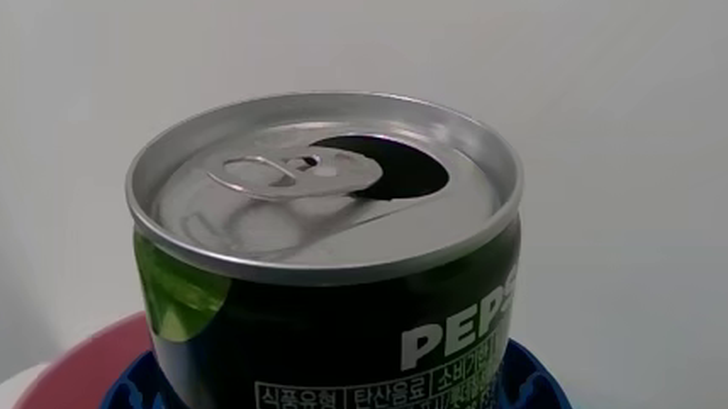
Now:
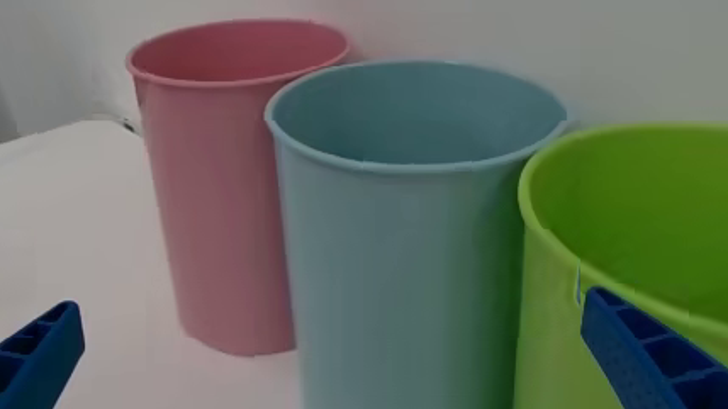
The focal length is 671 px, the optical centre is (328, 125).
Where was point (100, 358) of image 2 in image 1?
out of view
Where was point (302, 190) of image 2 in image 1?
out of view
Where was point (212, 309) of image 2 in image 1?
out of view
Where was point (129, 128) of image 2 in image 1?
hidden
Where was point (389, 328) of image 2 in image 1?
out of view
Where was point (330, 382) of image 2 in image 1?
out of view
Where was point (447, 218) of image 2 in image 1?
out of view
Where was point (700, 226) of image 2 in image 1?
out of view
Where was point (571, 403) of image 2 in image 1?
out of view
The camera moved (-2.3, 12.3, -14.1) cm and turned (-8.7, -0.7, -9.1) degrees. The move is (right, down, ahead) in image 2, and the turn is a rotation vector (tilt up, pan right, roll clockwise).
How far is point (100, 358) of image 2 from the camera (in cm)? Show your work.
Same point in image 1: out of view, so can't triangulate
Depth by eye ≈ 50.4 cm
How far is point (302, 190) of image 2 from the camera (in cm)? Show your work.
Same point in image 1: out of view, so can't triangulate
Depth by eye ≈ 33.1 cm
